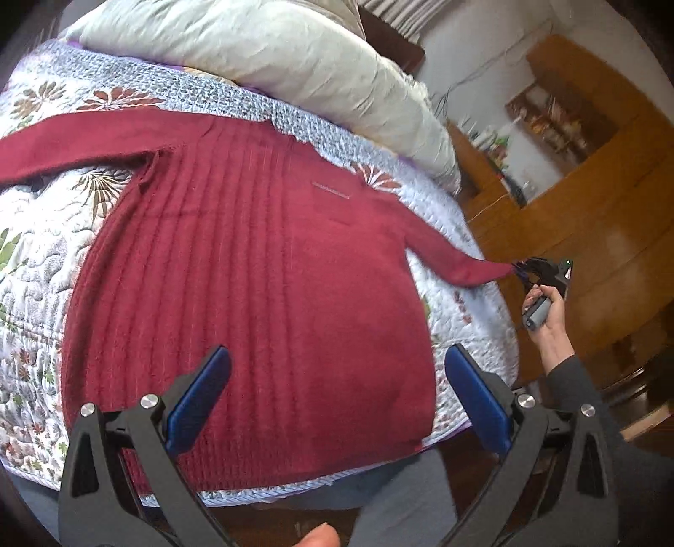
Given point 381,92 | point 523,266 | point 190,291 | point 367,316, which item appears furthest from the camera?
point 381,92

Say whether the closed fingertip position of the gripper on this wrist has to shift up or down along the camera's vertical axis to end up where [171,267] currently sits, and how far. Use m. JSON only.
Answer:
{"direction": "up", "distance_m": 0.044}

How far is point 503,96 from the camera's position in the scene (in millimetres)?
1749

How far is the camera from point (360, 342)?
1.044 ft

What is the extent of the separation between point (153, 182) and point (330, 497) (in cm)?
54.2

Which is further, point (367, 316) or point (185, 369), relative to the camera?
point (367, 316)

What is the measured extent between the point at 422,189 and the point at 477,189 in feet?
4.57

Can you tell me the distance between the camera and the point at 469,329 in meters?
0.52

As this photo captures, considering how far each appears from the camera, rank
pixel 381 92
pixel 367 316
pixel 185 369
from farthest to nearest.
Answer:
pixel 381 92
pixel 367 316
pixel 185 369

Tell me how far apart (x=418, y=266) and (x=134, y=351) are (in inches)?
18.71

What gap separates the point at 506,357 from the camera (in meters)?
0.59

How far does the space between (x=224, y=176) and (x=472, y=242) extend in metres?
0.86

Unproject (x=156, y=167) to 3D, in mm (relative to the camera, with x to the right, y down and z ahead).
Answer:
(-235, -141, 250)

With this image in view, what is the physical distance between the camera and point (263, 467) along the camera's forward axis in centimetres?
19.0

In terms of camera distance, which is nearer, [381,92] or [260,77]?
[260,77]

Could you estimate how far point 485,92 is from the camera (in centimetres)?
174.1

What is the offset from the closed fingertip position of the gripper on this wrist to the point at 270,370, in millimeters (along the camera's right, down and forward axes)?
(-66, 57, 106)

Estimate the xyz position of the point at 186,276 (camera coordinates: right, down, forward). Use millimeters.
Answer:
(-149, 0, 223)

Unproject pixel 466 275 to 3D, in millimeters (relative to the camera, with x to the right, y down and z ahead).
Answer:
(332, -3, 613)

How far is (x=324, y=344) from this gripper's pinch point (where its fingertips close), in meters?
0.16

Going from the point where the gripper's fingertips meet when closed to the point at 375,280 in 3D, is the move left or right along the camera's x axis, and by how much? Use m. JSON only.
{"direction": "right", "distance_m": 0.057}

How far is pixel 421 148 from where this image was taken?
0.84 metres

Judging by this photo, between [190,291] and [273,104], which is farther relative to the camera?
[273,104]

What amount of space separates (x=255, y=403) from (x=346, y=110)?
77.4cm

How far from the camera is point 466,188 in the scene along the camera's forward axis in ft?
6.21

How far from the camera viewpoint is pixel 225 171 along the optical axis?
33.7cm

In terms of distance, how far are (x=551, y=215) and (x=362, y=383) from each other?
71.81 inches
